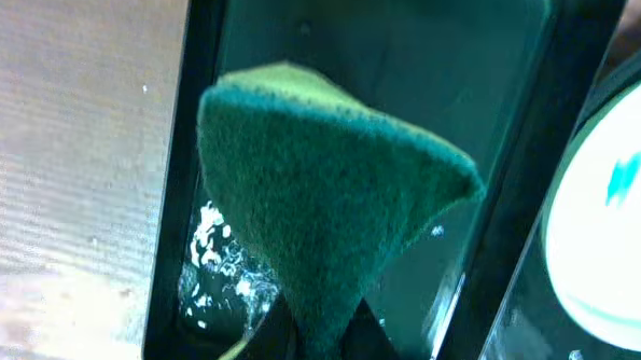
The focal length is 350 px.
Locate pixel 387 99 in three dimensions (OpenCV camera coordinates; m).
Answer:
(0.038, -0.046, 0.200)

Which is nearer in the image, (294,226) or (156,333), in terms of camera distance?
(294,226)

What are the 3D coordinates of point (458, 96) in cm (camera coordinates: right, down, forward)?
(8.0, -4.8, 20.2)

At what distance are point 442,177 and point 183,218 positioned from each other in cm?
16.7

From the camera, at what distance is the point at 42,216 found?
0.686ft

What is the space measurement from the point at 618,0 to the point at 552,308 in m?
0.20

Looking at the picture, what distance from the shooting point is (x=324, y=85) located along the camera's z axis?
19.1 cm

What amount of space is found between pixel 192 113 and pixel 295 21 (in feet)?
0.24

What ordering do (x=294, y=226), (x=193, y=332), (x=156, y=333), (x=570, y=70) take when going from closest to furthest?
1. (x=294, y=226)
2. (x=570, y=70)
3. (x=156, y=333)
4. (x=193, y=332)

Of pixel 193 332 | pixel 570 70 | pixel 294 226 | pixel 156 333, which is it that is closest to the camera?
pixel 294 226

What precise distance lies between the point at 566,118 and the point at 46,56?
0.28 meters

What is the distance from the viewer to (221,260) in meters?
0.22

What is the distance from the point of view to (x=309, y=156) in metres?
0.07

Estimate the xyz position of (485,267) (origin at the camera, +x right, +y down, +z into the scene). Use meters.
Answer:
(0.100, 0.053, 0.213)

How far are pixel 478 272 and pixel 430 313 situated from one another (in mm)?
45

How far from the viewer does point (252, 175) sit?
0.232ft

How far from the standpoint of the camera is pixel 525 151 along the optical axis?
0.650 ft

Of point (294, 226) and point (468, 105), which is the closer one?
point (294, 226)

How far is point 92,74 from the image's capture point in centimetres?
19.0

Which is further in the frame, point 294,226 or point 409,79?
point 409,79

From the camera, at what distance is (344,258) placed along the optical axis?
73 millimetres

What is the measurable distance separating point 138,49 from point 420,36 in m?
0.15

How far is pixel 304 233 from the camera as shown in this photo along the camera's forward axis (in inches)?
2.82
